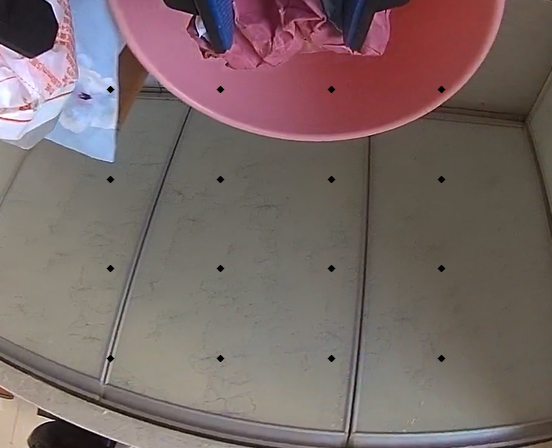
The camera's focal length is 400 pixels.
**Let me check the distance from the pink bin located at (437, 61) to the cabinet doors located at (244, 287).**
Around 51.1 centimetres.

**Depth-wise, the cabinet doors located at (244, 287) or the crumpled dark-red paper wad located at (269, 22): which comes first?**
The crumpled dark-red paper wad.

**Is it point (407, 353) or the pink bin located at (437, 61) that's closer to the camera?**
The pink bin located at (437, 61).

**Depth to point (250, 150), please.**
Around 79.7 centimetres.

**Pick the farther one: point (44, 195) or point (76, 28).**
Point (44, 195).

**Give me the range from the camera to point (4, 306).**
Around 65.7 centimetres.

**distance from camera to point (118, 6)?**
Around 19.5 centimetres.

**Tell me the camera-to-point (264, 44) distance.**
Around 12.6 centimetres.

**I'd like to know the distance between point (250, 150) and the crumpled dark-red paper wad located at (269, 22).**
Around 68.6 centimetres.

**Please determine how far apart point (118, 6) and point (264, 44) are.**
Around 13.0 centimetres.

